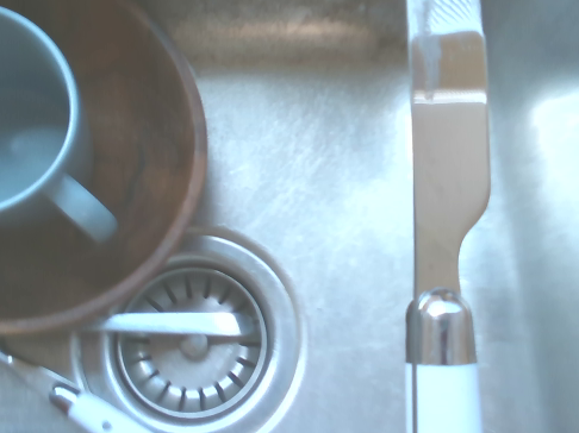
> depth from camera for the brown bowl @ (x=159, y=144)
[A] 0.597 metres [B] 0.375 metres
B
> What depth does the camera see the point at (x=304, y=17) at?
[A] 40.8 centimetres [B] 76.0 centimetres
A
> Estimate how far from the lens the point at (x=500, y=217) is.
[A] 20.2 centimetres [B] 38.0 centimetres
B
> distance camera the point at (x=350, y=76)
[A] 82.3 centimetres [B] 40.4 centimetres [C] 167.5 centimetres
B
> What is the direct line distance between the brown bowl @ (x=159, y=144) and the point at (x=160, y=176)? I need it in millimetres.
17 millimetres
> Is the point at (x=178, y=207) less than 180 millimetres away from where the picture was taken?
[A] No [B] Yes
A
